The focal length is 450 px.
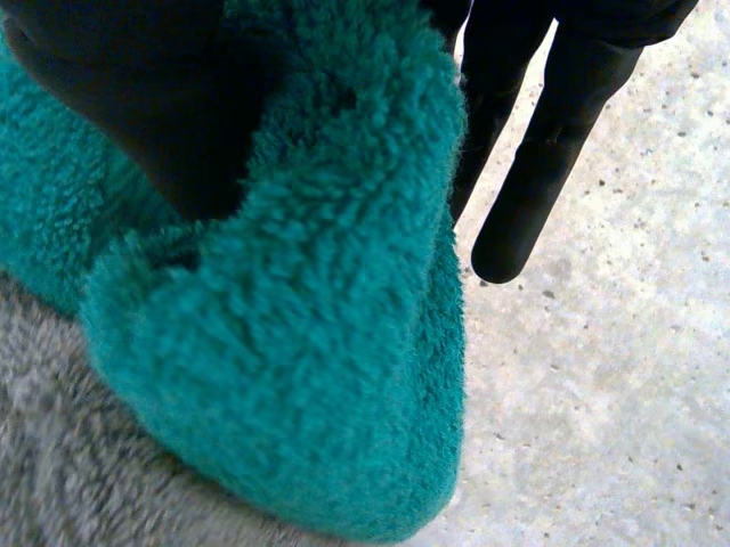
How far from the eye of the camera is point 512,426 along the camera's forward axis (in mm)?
495

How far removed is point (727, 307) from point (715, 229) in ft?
0.28

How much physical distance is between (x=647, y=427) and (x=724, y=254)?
0.692ft

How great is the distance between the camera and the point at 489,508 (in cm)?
48.8

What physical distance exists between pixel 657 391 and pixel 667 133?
11.54 inches

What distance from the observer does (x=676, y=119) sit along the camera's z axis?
1.690 ft

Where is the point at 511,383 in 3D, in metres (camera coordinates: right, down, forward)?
(0.168, 0.127, 0.500)

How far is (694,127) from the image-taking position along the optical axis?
1.681 ft

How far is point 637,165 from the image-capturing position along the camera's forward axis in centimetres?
51.3

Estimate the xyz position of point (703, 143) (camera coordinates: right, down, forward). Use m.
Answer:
(0.392, -0.145, 0.510)

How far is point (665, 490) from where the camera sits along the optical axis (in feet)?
1.56

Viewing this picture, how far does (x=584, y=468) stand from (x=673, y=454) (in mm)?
95

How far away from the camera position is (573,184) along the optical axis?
0.52 m

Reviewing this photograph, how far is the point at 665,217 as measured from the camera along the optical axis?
1.654 ft

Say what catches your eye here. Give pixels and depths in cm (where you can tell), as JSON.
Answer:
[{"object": "grey towel", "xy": [69, 455]}, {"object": "floor", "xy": [615, 389], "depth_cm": 48.9}, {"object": "green towel", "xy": [285, 341]}]
